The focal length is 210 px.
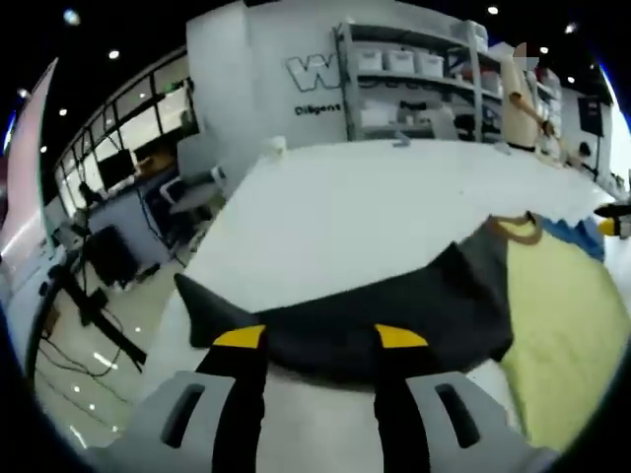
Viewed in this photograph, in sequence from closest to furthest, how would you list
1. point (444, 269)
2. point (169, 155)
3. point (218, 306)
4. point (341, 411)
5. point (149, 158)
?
1. point (341, 411)
2. point (218, 306)
3. point (444, 269)
4. point (149, 158)
5. point (169, 155)

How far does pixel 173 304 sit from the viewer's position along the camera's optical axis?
0.205 meters

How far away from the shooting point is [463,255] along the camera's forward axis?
0.616 ft

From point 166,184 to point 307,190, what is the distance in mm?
1706

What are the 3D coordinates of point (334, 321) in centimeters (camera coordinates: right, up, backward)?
(1.2, -6.9, -16.2)

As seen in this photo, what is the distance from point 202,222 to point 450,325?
85.63 inches

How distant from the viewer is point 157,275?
1.512 metres

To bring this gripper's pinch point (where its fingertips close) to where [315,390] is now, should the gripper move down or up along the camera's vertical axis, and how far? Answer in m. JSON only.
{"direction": "down", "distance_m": 0.062}

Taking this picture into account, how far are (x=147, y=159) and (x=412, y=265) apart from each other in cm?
204.5

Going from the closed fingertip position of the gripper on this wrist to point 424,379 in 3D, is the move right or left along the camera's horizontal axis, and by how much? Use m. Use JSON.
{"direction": "right", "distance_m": 0.041}

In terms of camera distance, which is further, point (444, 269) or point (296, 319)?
point (444, 269)

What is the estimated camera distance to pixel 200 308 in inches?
6.29

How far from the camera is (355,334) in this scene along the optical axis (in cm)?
14.7

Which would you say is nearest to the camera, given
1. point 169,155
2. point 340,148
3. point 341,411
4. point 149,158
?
point 341,411

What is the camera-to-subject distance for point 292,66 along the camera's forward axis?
1.799 m

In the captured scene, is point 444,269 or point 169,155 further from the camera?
point 169,155

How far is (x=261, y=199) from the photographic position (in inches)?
16.41

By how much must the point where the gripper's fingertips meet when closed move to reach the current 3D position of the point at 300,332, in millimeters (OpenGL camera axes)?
(-14, -25, -31)

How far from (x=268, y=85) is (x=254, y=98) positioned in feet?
1.099

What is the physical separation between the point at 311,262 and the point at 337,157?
48.3 cm

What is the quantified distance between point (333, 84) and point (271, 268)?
2.499 m

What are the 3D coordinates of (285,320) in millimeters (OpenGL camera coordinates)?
(-30, -72, -169)

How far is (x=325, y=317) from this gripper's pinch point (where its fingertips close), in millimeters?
46

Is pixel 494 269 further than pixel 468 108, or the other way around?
pixel 468 108

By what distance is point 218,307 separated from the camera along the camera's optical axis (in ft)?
0.524

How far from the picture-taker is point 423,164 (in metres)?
0.507

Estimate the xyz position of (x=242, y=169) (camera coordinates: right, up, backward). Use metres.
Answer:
(-0.874, 0.749, -2.154)
